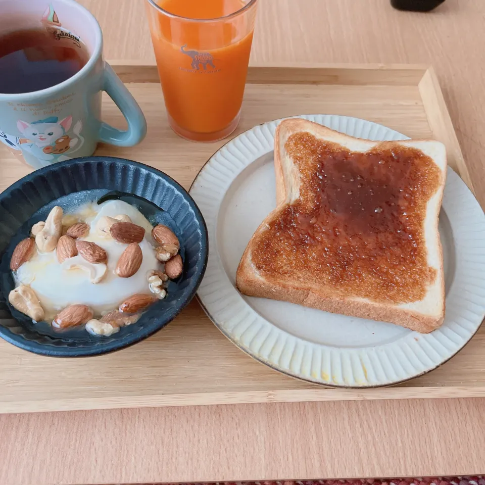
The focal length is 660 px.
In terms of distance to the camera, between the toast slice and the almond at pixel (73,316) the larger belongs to the toast slice.
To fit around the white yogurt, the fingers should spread 71 millimeters.
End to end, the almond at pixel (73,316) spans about 23 millimeters.
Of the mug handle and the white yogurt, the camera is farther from the mug handle.
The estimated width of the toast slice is 135 millimeters.
